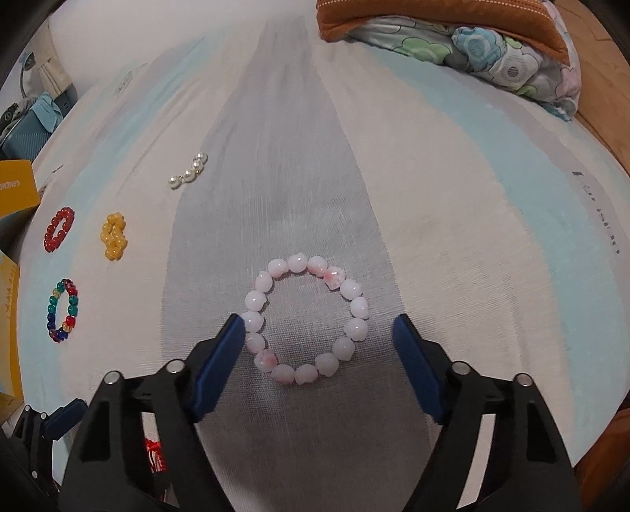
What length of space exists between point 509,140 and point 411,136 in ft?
0.54

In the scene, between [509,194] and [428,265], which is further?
[509,194]

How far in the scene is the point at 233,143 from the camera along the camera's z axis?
21.4cm

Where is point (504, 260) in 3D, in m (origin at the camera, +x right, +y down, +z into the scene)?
(0.135, 0.003, 0.143)

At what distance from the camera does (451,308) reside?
0.13 meters

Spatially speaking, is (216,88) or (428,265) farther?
(216,88)

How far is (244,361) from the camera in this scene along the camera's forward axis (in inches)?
4.76

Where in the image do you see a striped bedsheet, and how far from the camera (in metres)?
(452, 196), 0.172 metres

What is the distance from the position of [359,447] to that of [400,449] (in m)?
0.02

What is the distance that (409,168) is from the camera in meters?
0.19

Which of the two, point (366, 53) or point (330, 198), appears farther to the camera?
point (366, 53)

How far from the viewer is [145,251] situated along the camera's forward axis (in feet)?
0.51

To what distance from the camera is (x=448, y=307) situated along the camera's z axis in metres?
0.13

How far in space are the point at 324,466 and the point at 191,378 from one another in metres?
0.09

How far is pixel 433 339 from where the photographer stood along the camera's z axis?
123 millimetres

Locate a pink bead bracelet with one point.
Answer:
(295, 262)

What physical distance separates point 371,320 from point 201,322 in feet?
0.33

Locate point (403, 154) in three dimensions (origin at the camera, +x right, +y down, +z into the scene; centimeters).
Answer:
(7.4, -9.3, 19.7)

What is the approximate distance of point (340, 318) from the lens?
0.13 m
